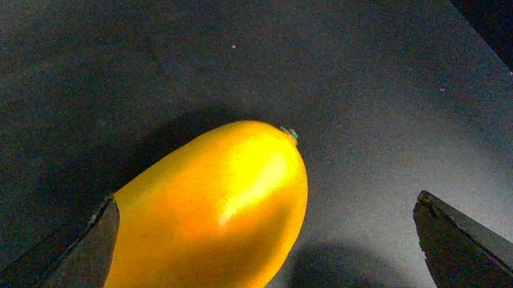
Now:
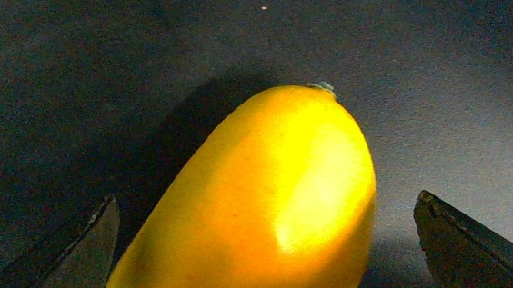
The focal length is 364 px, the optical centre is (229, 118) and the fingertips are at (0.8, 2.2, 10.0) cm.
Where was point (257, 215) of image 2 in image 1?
[209, 206]
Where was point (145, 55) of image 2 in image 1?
[135, 82]
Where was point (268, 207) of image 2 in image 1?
[218, 202]
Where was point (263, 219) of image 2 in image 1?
[213, 210]
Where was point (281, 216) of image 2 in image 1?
[227, 211]
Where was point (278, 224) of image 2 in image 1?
[223, 217]
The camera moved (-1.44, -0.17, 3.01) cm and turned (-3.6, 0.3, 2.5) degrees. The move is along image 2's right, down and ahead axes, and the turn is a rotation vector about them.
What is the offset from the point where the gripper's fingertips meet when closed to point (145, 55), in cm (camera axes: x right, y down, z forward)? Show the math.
Match in image 1: (135, 82)
Lens distortion: small
With the camera's turn undone = (135, 82) rotated by (3.6, -0.3, -2.5) degrees = (130, 63)
Shift in x = 130 - 145 = -15 px
Pixels from centre = 130 - 229 = -99 px
Depth = (focal length * move right - pixels from centre * move ahead) / shift = (364 * (-1.44) - (-99) * 3.01) / (-15) = (-524.16 - (-297.99)) / (-15) = -226.17 / (-15) = 15.1 cm
Right of the camera = (x - centre x) * depth / focal length = (145 - 229) * 15.1 / 364 = -3.5 cm
Down from the camera = (y - centre y) * depth / focal length = (55 - 118) * 15.1 / 364 = -2.6 cm
Offset = (right, down, depth) - fingertips = (-3.5, -2.6, 15.1) - (0.8, 2.2, 10.0) = (-4.3, -4.8, 5.1) cm
Would closing now pinch that exact spot? no
